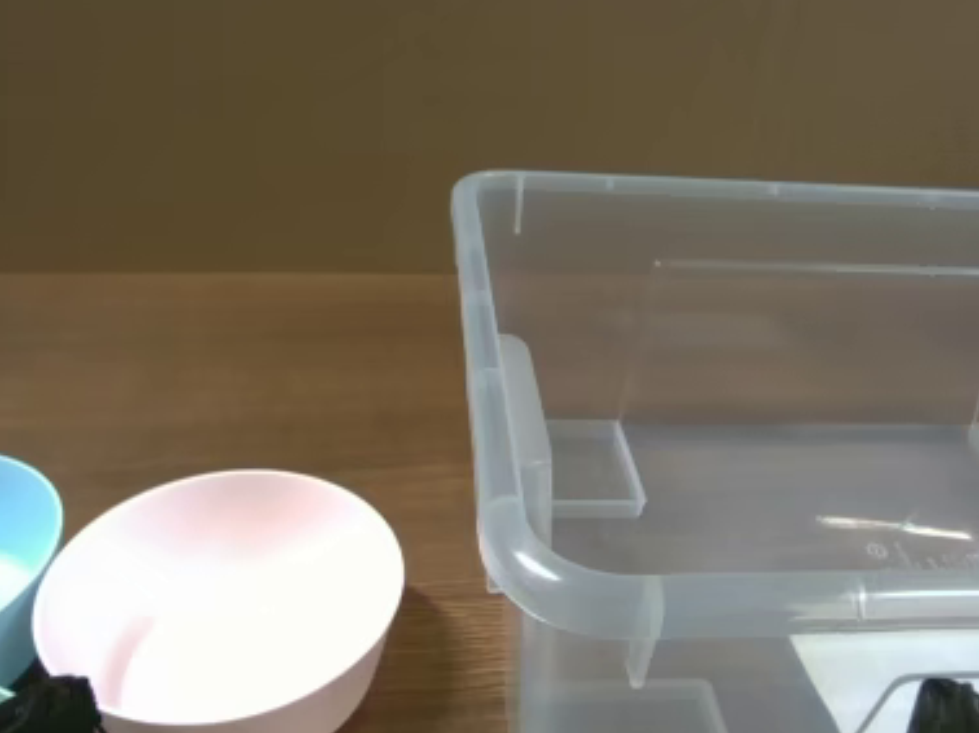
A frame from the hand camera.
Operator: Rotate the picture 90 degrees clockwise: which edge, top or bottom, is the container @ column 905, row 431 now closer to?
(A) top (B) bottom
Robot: B
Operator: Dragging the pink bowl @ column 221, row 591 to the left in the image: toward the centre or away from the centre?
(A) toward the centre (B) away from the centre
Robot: B
